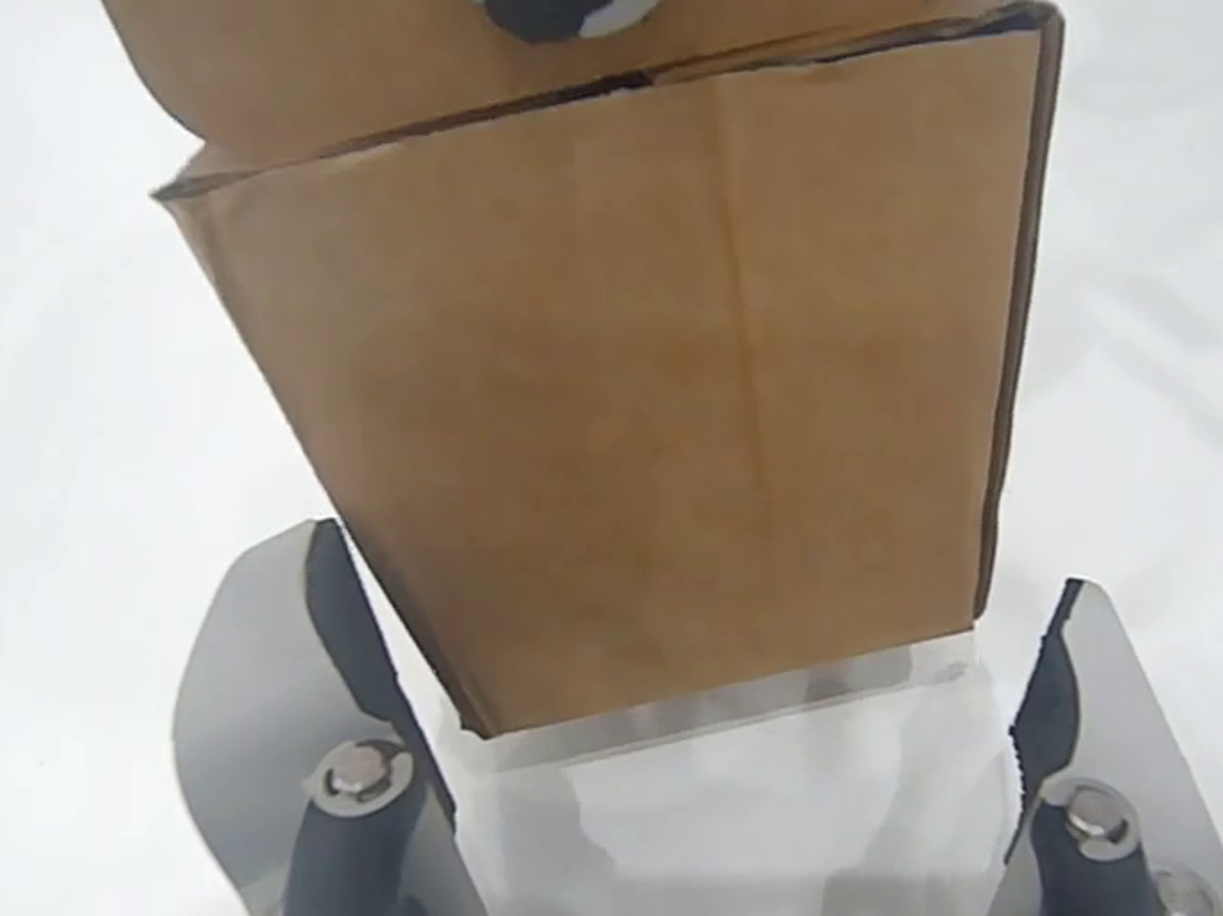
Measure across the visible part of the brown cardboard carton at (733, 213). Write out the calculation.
Physical span: about 8.7 cm
Endpoints: (234, 324), (1043, 145)
Span in pixels = sqrt((1043 - 234)^2 + (324 - 145)^2) = 829 px
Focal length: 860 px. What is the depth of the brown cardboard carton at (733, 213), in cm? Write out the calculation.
Distance = focal length * physical span / span in pixels = 860 * 8.7 / 829 = 9.0 cm
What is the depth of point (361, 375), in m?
0.093
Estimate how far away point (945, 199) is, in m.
0.091
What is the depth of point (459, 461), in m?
0.101
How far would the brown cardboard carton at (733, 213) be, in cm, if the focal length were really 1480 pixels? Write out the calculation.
Distance = focal length * physical span / span in pixels = 1480 * 8.7 / 829 = 15.5 cm
